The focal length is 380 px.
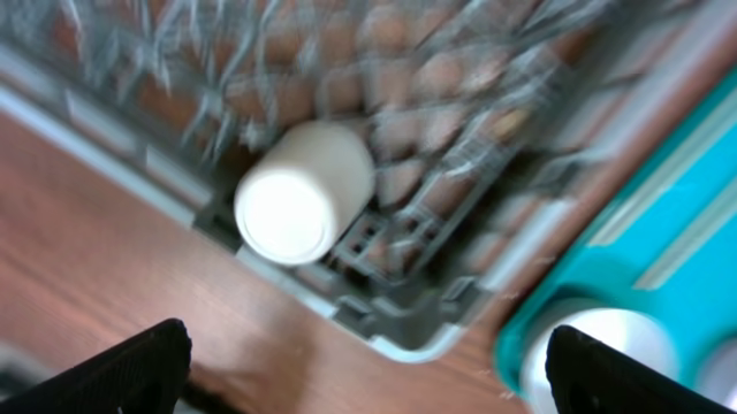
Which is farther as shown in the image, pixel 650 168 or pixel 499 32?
pixel 650 168

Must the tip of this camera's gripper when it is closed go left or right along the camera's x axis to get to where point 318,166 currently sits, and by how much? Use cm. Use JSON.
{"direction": "left", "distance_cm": 2.6}

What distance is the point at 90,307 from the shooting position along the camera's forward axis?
1.035ft

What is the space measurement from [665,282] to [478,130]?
0.740ft

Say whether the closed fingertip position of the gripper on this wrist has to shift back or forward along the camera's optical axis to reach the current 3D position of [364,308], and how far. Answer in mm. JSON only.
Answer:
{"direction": "forward", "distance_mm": 144}

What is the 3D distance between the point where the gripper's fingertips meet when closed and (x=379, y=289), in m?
0.21

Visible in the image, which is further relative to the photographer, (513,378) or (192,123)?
(513,378)

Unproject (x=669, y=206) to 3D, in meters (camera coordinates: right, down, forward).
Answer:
(0.256, -0.001, 0.316)

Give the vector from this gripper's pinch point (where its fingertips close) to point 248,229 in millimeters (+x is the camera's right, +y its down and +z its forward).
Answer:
(-63, -22, 101)

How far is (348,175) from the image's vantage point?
0.22 meters

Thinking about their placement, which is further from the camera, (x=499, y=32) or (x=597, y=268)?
(x=597, y=268)

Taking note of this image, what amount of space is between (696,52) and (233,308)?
1.169ft

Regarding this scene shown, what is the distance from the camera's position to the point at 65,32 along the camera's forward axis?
243 mm

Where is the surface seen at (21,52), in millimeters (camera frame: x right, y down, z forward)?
(-212, -95, 226)

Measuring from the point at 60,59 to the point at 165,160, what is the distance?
0.342ft

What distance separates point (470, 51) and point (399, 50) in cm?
5.3

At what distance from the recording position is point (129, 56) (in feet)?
0.82

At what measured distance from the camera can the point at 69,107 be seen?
0.21m

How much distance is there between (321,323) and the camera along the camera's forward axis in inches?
12.97

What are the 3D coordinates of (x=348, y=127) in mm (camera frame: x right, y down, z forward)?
(-16, -59, 274)

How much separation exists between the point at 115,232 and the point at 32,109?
13.9 centimetres

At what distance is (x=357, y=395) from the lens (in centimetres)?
34.8

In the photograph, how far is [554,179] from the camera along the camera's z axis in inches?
8.63

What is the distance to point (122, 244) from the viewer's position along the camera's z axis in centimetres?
30.5

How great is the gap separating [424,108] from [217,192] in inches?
6.26

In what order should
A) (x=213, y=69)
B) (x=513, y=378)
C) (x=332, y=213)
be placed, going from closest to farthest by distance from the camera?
(x=332, y=213) → (x=213, y=69) → (x=513, y=378)

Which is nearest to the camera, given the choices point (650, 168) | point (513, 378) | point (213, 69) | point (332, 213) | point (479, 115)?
point (332, 213)
